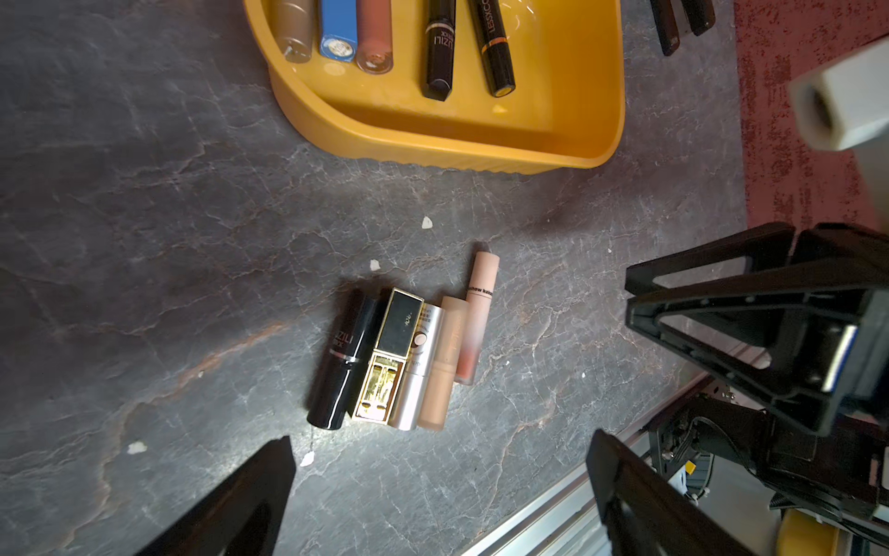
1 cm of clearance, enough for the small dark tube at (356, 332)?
no
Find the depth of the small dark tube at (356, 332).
Estimated at 183 mm.
